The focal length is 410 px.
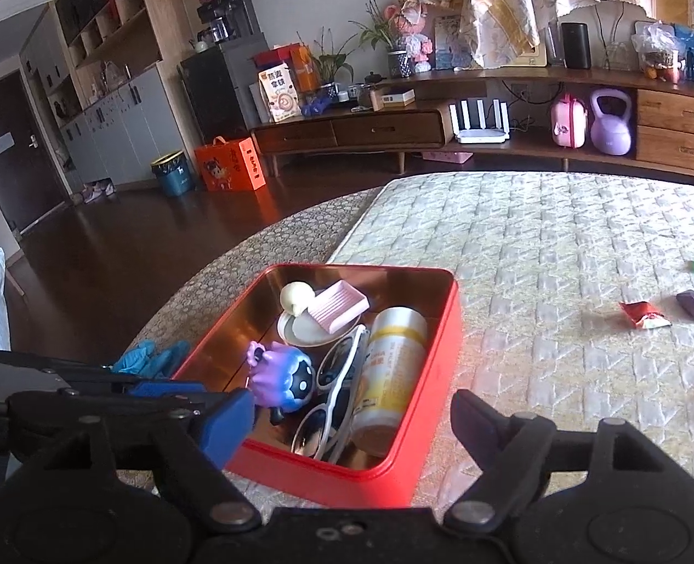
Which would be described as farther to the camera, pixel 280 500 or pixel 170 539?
pixel 280 500

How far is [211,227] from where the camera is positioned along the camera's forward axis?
81.57 inches

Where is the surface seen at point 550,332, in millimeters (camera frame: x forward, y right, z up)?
(312, 170, -41)

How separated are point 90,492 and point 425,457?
0.762 ft

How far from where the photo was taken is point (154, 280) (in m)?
1.78

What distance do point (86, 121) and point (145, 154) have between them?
113.8 centimetres

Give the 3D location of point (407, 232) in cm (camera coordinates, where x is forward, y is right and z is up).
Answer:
(50.4, 7.5, 6.2)

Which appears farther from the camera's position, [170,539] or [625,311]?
[625,311]

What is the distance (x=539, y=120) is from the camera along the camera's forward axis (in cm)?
165.6

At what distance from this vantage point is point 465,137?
1.70 meters

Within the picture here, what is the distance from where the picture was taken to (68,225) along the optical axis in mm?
3349

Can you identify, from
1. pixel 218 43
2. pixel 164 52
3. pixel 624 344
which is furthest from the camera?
pixel 164 52

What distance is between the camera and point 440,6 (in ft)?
5.06

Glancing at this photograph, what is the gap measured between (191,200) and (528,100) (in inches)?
83.37

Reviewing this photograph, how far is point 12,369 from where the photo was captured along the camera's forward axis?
15.8cm

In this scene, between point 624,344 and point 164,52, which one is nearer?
point 624,344

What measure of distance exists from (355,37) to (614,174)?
1.46 meters

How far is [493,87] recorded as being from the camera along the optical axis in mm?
1613

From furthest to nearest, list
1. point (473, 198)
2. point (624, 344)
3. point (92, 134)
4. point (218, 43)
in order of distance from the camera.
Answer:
point (92, 134)
point (218, 43)
point (473, 198)
point (624, 344)

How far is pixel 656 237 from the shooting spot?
0.37 metres

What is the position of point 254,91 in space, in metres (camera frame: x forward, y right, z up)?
(2.149, -0.538, 1.103)

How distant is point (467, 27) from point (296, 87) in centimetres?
108.5

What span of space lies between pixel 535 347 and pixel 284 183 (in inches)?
83.29
